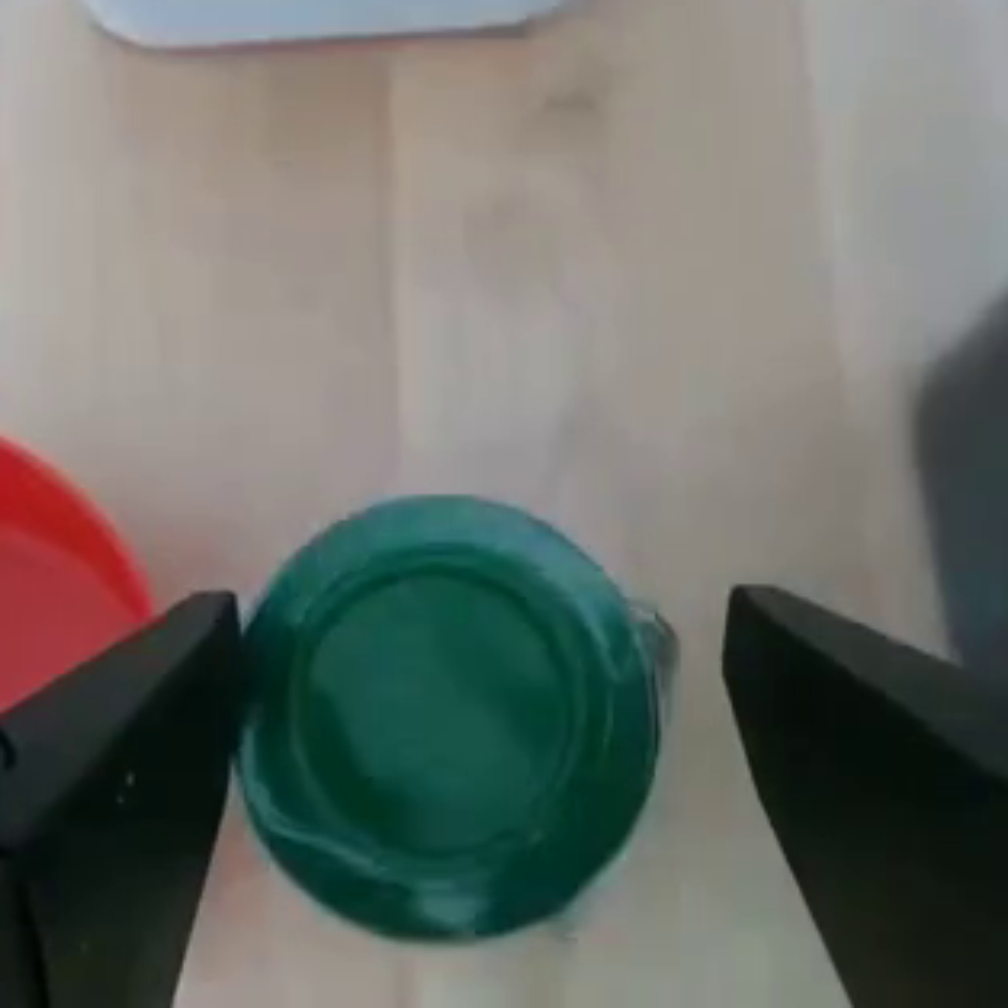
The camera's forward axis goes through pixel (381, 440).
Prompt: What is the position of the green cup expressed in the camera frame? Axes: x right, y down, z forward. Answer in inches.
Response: 0.2, 1.0, 3.9

